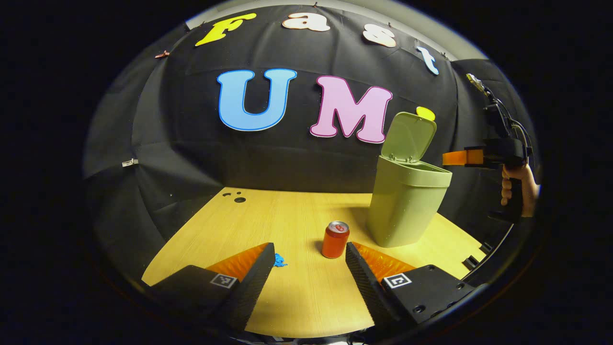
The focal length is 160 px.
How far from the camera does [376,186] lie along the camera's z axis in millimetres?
488

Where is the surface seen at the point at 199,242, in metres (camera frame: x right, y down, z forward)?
(-0.329, 0.224, 0.343)

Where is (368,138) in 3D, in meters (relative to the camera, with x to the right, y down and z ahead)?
(0.284, -0.209, 0.655)

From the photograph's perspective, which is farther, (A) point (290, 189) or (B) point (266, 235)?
(A) point (290, 189)

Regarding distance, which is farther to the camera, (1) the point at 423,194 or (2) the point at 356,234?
(2) the point at 356,234

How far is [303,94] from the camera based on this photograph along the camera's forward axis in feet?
1.80

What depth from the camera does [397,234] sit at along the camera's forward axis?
0.37 m

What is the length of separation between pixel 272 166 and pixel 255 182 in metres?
0.13

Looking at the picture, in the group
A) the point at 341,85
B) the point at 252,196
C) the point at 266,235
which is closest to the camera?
the point at 266,235

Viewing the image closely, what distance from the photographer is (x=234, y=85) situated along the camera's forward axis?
0.48 metres

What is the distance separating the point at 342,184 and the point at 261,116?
531 millimetres

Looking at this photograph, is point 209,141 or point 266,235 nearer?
point 266,235

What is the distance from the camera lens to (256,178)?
2.336 feet

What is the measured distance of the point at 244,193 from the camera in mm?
719

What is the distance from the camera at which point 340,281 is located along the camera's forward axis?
286mm

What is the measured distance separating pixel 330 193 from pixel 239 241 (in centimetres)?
53.7

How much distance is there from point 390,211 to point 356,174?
1.256 ft

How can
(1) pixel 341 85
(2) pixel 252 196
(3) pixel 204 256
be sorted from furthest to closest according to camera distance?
1. (2) pixel 252 196
2. (1) pixel 341 85
3. (3) pixel 204 256

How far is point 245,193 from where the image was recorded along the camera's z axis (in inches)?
28.32

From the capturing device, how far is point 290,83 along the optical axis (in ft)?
1.71

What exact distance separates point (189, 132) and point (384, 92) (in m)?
0.95

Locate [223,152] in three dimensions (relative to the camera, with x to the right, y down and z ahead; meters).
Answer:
(-0.383, -0.136, 0.622)

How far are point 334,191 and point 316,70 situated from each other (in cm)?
67.0
